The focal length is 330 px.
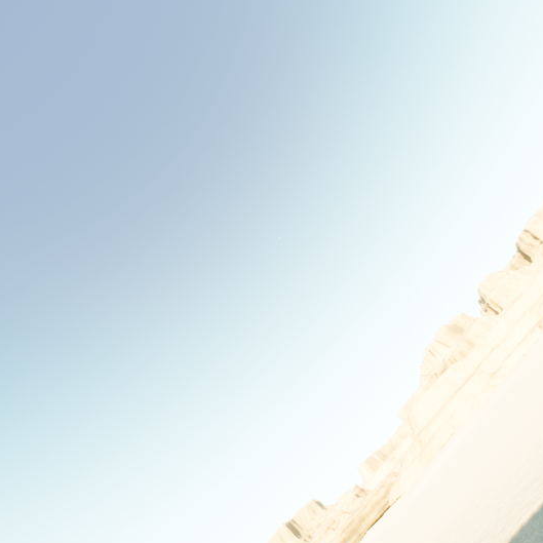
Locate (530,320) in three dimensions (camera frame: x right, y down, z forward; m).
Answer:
(58.15, 10.83, 70.20)

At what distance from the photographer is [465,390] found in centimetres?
7047

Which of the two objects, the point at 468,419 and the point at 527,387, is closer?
the point at 527,387

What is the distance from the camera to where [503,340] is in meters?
74.4

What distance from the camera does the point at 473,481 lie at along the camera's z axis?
2623cm

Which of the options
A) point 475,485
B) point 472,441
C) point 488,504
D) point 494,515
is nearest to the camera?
point 494,515

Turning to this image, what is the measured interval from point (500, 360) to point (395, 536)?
48529 mm

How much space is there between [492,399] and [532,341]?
21118 millimetres

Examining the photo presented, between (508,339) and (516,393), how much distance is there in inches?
1579

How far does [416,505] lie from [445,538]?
3066 centimetres

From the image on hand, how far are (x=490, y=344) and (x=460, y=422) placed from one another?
2212 cm

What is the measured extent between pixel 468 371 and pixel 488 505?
6757cm

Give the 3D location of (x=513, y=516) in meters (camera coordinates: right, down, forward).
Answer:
(10.87, 10.86, 14.54)

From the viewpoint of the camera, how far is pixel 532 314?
70.2 meters

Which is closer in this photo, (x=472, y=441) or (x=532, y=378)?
(x=532, y=378)

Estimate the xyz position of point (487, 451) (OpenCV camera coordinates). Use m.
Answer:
(20.44, 16.77, 30.52)

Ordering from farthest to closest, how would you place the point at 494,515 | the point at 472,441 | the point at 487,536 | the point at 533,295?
1. the point at 533,295
2. the point at 472,441
3. the point at 494,515
4. the point at 487,536

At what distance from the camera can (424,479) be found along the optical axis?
182ft

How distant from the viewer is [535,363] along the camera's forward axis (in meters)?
45.9

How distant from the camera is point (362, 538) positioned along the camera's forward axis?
7361cm

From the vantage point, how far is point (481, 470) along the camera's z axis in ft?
87.2

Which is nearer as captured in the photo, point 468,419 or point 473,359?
point 468,419

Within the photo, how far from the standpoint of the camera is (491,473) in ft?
76.5
